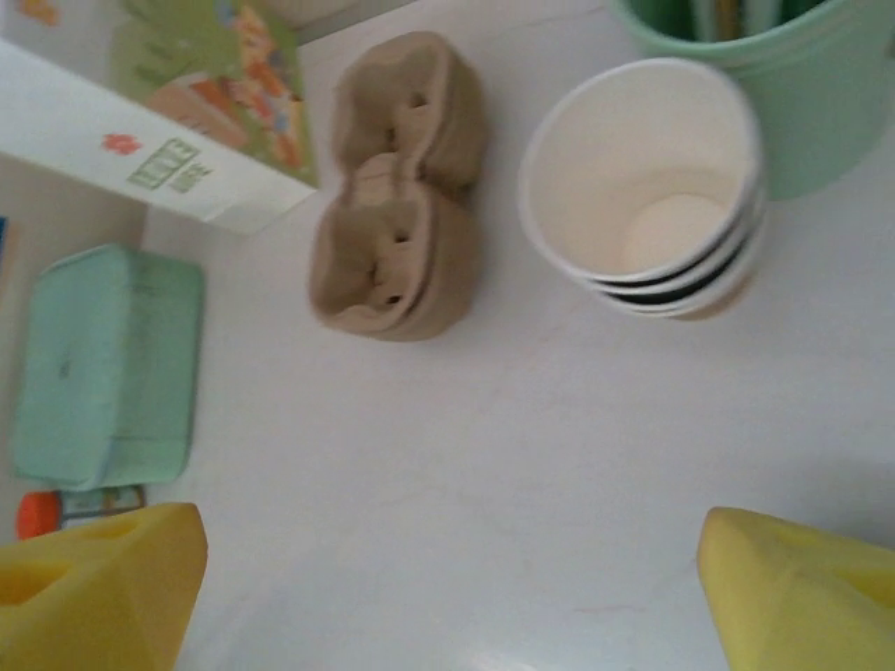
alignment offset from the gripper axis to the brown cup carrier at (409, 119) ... 33mm left / 30mm up
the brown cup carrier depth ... 432mm
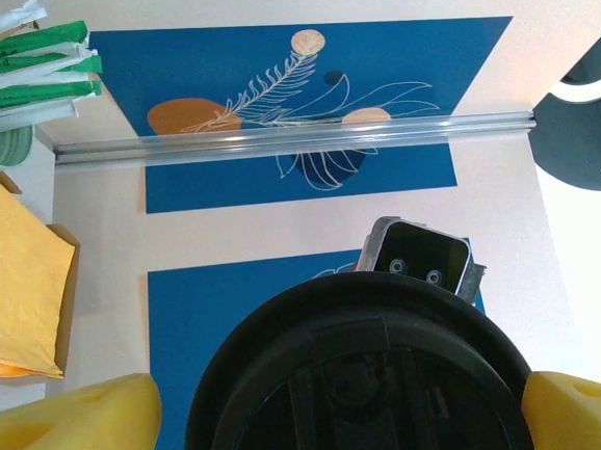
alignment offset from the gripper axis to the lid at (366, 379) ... 5mm right / 10mm up
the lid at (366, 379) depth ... 84mm
